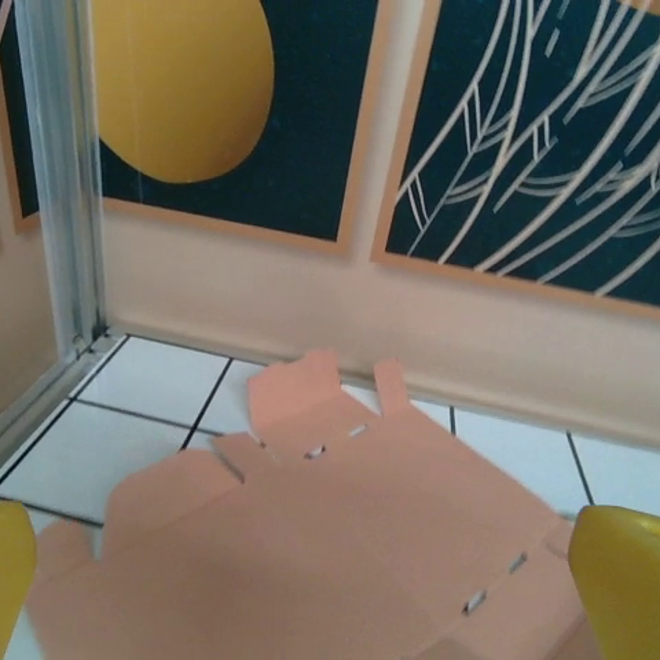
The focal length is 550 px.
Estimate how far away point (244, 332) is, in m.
0.527
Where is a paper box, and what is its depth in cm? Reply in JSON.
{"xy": [365, 508], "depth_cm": 36.9}
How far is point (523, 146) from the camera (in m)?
0.398
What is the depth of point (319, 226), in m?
0.462
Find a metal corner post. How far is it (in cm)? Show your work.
Pixel: (65, 178)
Edge pixels: (37, 196), (100, 191)
Span in the image = sqrt((100 - 37)^2 + (196 - 191)^2) = 63 px
Real span: about 5.3 cm
Depth = focal length * real span / span in the image = 550 * 5.3 / 63 = 46.3 cm
